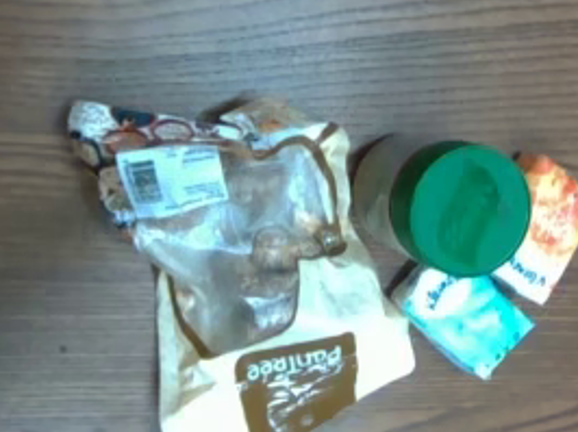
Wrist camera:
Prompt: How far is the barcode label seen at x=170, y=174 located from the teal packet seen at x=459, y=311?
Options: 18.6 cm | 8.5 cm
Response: 18.6 cm

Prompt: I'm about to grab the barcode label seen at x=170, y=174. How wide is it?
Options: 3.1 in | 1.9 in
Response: 1.9 in

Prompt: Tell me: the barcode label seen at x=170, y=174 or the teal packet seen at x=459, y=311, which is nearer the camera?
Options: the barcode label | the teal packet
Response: the barcode label

